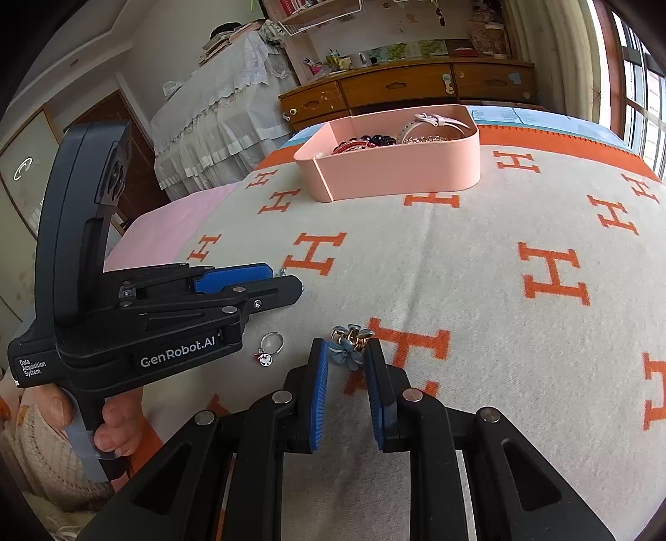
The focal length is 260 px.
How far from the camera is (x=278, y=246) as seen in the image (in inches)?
8.71

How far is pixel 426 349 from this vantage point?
121mm

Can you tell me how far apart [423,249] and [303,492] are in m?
0.161

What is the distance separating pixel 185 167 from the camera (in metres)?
1.466

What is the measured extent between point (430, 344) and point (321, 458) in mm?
79

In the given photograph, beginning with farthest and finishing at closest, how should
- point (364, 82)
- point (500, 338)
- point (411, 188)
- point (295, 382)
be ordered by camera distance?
point (364, 82), point (411, 188), point (500, 338), point (295, 382)

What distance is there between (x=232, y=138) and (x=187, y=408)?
1497mm

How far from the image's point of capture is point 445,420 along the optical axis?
0.061 metres

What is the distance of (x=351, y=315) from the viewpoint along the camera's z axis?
0.491 ft

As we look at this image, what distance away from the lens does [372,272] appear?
0.165 metres

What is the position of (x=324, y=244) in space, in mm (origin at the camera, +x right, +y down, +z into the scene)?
(-16, -33, 199)

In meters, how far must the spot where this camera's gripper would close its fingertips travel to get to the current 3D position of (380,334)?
0.022

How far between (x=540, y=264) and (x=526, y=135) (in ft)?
0.765

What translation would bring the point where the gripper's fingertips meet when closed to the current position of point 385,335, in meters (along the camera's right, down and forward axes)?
(0.021, -0.010, 0.005)

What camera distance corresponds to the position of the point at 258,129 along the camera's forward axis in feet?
3.632

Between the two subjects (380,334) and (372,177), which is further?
(372,177)

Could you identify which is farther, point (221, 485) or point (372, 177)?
point (372, 177)

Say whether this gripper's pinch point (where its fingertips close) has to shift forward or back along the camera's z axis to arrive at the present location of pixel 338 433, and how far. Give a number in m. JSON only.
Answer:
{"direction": "back", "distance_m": 0.020}

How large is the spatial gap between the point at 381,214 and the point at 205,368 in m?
0.182

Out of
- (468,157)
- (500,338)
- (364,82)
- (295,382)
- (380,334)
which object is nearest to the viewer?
(295,382)

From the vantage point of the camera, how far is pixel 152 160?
220.0 cm

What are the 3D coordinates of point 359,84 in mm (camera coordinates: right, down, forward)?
(62, -879, 849)

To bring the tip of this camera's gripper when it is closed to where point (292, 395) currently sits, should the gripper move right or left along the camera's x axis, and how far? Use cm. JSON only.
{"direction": "left", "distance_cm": 1.8}

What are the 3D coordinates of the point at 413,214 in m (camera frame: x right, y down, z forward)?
(0.054, -0.056, 0.188)

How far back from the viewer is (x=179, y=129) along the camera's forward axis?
133.8 centimetres

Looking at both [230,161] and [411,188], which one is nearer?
[411,188]

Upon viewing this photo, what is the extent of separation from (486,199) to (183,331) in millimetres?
215
